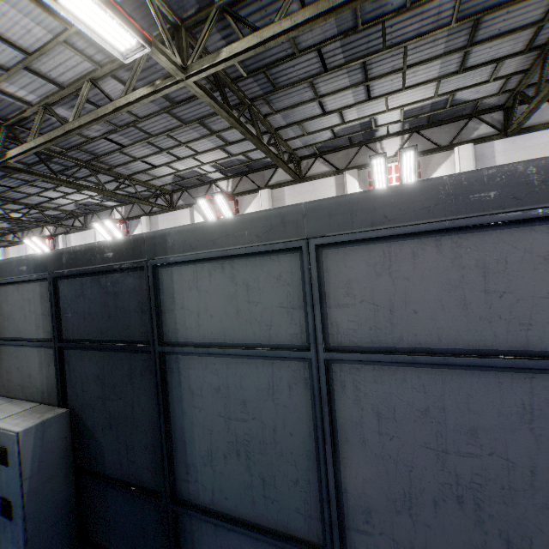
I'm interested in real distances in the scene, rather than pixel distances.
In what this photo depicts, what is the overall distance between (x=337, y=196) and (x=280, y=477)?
2.76m

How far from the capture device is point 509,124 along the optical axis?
30.6 ft

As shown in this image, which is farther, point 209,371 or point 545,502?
point 209,371

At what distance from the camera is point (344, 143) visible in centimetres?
1154

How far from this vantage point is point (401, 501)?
2299mm

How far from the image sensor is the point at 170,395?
10.8 feet

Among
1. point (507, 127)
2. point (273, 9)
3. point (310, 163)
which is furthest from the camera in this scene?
point (310, 163)

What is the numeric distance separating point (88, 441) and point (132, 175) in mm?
12014

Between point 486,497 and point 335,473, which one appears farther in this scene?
point 335,473

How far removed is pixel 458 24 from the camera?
240 inches

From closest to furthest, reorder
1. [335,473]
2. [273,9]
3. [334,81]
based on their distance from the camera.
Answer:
[335,473] < [273,9] < [334,81]

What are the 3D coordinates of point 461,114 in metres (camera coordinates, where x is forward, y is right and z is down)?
(9.99, 6.79, -5.82)

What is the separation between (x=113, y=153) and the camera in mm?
10570

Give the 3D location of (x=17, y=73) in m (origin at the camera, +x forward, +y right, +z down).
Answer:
(6.52, -6.10, -4.77)

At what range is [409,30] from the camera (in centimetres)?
622

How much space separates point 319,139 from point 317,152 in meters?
1.00

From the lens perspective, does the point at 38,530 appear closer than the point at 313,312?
No

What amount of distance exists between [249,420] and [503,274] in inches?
103

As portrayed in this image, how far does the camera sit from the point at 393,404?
2.30 metres

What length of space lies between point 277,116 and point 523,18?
20.6 feet

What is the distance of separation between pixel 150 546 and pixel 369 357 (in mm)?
3829

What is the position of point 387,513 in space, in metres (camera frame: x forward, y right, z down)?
(2.35, 0.96, 2.04)

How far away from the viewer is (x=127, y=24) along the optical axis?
3.97 meters
